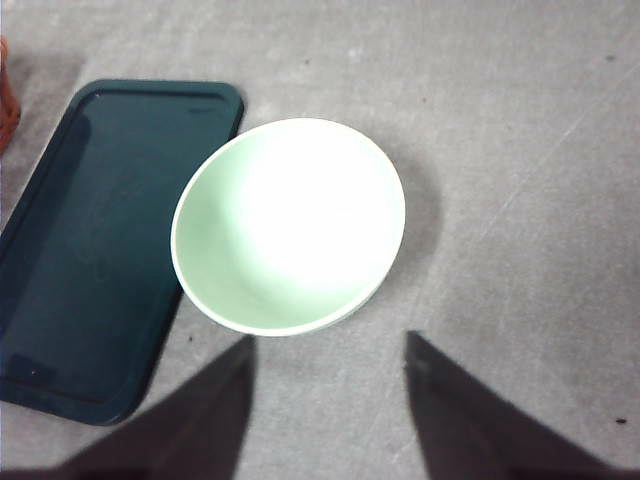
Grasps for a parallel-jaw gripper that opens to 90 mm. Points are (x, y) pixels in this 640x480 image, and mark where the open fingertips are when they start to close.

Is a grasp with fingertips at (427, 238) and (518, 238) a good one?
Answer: No

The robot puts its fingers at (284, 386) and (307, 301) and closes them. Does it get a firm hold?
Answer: Yes

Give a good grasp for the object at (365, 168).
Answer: [[183, 302], [237, 272]]

